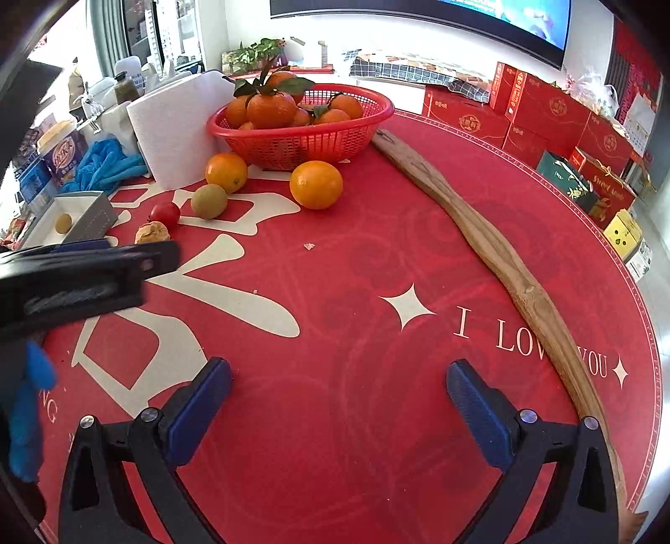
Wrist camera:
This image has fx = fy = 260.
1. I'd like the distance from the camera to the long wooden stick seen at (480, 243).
about 0.145 meters
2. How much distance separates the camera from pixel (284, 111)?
about 0.164 meters
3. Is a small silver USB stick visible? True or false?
false
